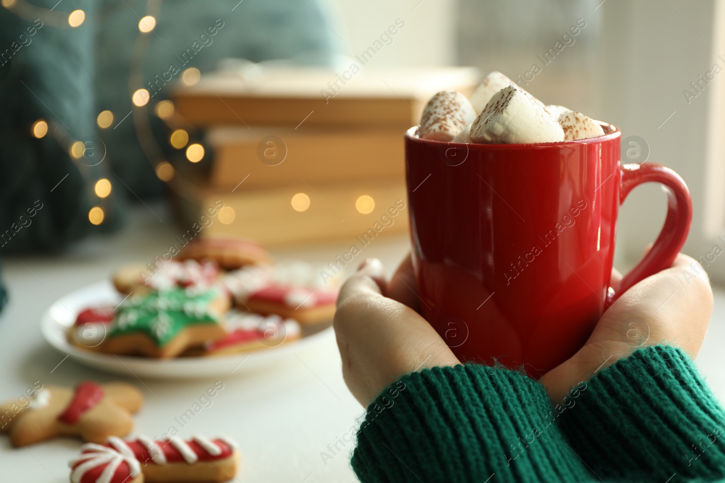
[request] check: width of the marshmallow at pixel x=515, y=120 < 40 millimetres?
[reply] yep
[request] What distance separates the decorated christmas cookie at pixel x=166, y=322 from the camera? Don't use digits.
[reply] five hundred ninety-two millimetres
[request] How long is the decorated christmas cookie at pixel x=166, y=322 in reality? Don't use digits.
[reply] eighty-three millimetres
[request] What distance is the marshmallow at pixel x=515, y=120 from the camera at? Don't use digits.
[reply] four hundred twenty-eight millimetres
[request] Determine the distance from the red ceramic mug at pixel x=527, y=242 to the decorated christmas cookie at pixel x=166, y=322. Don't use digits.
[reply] two hundred fifty-three millimetres
